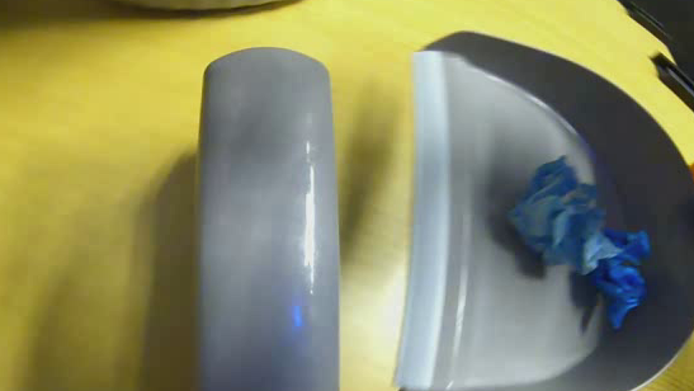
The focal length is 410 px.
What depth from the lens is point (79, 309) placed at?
0.429 ft

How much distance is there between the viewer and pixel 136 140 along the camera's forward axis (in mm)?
168

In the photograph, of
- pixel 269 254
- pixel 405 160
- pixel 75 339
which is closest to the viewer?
pixel 269 254

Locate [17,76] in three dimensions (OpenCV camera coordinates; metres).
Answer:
(-0.177, -0.092, 0.167)

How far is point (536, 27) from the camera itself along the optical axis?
29.0cm

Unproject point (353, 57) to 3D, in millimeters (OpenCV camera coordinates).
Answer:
(7, -89, 219)

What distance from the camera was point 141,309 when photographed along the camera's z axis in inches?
5.46

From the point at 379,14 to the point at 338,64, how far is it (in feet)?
0.221

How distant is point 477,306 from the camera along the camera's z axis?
17.6 cm

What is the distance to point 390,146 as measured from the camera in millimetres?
197

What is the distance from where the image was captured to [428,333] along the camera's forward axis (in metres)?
0.165

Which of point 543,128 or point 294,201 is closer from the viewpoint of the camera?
point 294,201

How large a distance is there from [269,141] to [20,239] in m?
0.132

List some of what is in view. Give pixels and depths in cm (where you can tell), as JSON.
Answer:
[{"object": "grey broom", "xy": [269, 288], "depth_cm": 8.3}, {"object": "grey dustpan", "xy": [538, 238]}]

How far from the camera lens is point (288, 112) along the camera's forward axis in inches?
3.93

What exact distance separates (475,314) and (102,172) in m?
0.185

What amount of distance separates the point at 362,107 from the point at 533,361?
166 mm

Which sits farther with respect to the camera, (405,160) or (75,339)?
(405,160)
